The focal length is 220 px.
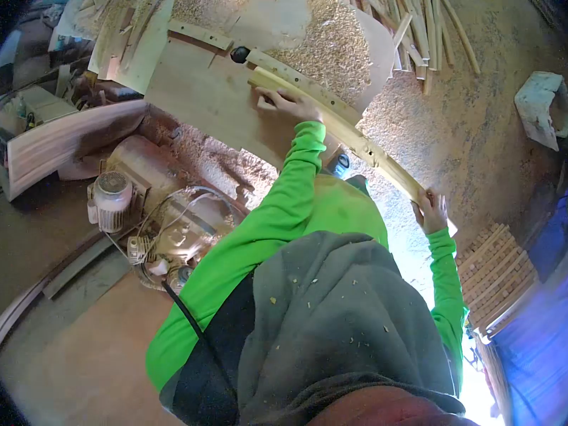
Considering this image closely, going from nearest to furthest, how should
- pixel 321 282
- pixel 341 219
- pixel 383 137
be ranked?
pixel 321 282 → pixel 341 219 → pixel 383 137

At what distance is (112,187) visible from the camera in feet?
2.28

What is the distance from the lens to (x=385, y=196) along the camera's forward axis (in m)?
1.34

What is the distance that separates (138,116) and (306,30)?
1.37 metres

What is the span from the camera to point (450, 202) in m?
1.25

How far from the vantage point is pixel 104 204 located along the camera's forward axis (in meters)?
0.69

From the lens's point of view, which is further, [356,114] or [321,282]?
[356,114]

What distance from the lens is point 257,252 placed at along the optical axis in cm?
28.5

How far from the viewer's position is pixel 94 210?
2.341 feet

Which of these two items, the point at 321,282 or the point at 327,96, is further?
the point at 327,96

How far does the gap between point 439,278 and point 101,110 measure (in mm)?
1703

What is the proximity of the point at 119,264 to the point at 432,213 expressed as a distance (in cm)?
128.4

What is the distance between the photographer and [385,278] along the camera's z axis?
8.51 inches

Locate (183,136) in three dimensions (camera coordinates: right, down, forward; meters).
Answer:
(-0.700, -0.535, 1.340)

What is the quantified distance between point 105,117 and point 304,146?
130.5 cm

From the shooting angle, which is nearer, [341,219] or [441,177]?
[341,219]

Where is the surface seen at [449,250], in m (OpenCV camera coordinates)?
(0.404, 0.091, 0.417)

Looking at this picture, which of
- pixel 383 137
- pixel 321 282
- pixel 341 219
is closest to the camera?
pixel 321 282

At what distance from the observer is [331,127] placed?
0.42 m

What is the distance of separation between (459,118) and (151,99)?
5.247 feet

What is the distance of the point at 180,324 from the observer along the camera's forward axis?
0.570ft

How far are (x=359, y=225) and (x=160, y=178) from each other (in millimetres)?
923

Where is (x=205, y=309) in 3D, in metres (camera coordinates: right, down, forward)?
(-0.080, 0.097, 0.195)
